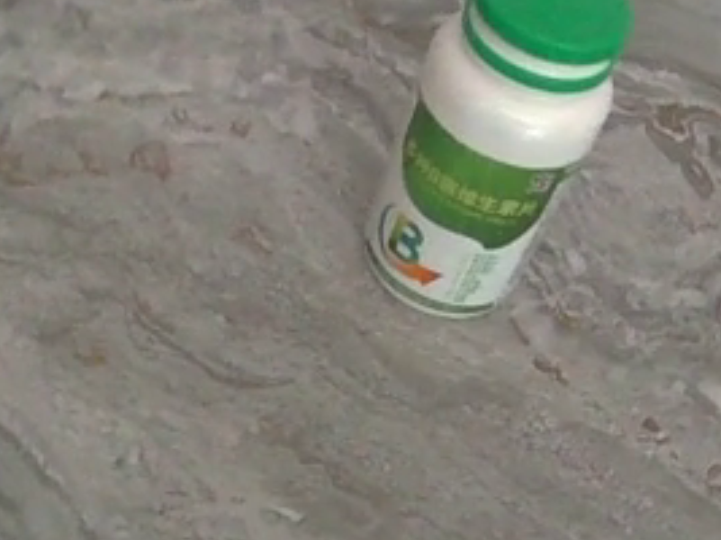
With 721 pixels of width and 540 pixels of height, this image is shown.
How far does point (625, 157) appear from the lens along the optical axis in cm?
38.6

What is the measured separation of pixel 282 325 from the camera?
31.0 centimetres

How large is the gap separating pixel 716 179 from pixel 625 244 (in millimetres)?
57

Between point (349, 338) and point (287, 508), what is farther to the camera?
point (349, 338)

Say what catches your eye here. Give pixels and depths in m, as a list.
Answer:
- green cap (552,4): 0.253 m

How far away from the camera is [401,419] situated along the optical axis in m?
0.300

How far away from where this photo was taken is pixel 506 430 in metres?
0.306

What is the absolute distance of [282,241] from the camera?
1.077 feet

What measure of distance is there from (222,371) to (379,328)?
4.9 cm

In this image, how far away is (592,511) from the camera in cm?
29.6

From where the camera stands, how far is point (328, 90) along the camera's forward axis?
1.226ft

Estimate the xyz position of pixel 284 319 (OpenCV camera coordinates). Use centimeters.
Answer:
(-2.2, 1.4, 31.1)

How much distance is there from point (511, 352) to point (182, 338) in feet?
0.321

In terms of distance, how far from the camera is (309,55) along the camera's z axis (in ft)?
1.256

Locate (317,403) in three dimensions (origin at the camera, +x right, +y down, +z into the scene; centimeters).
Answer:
(-1.2, 3.6, 29.7)

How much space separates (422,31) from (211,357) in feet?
0.562

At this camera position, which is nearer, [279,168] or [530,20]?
[530,20]

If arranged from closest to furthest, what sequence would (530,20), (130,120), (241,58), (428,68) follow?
(530,20) < (428,68) < (130,120) < (241,58)
